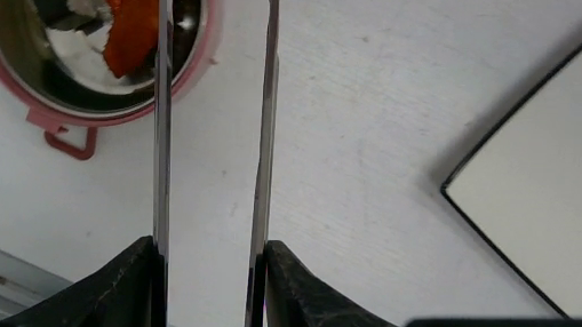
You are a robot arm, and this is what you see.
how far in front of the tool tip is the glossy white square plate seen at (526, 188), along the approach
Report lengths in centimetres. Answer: approx. 12.3 centimetres
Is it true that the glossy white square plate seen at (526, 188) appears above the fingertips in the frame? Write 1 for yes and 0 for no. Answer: 1
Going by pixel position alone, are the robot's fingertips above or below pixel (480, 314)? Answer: above
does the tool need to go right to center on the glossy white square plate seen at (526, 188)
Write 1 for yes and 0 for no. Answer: 1
